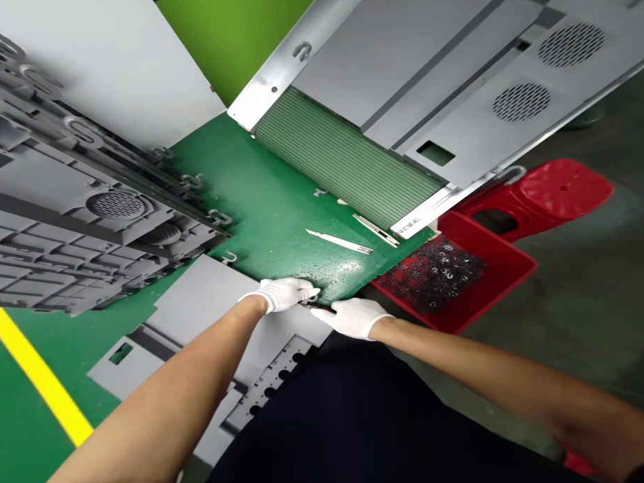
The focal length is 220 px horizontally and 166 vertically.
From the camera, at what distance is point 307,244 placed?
20.89 inches

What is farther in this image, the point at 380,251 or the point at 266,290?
the point at 380,251

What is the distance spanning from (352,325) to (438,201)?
1.060ft

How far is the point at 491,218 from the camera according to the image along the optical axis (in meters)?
1.21

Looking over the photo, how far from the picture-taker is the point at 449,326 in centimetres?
117.7

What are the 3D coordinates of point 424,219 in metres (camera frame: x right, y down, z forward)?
(0.183, -0.052, 0.394)

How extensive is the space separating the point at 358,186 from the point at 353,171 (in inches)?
1.46

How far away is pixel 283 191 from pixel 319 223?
149mm

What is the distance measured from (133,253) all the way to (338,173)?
43.7cm

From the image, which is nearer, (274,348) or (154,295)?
(274,348)

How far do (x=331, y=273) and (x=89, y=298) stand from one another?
1.746ft

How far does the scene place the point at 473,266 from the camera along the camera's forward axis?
1.22m

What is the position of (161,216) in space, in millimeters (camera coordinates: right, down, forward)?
(-285, -58, 405)

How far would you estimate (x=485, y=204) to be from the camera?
980 mm

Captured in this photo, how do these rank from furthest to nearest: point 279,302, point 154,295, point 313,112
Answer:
point 154,295 > point 313,112 > point 279,302

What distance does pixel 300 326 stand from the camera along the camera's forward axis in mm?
442

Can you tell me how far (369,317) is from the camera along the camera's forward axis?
0.38 meters

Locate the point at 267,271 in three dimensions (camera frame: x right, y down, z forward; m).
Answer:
(-0.128, 0.096, 0.524)

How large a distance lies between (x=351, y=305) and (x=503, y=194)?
91.1 centimetres

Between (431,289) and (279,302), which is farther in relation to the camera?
(431,289)

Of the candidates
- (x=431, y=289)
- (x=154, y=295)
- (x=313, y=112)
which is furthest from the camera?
(x=431, y=289)

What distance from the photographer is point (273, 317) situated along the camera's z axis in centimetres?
44.8

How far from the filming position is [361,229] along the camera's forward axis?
52.5 cm
